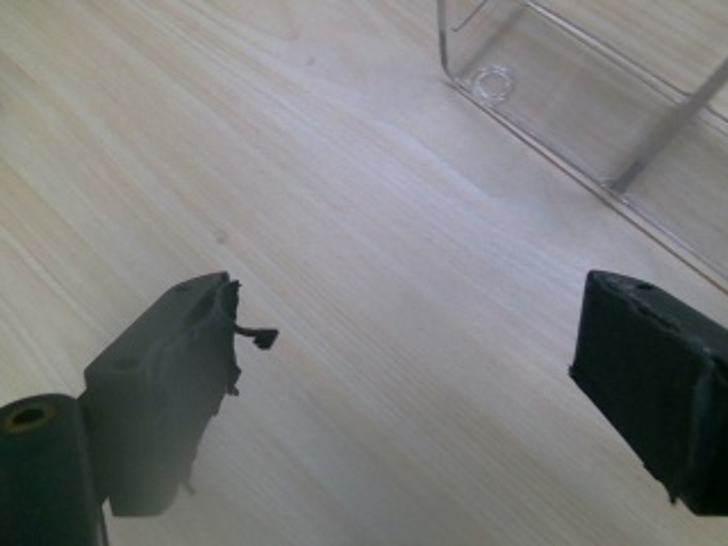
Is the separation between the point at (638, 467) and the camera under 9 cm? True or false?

False

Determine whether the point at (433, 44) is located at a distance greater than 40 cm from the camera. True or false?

False

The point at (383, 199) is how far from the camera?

19.7 cm

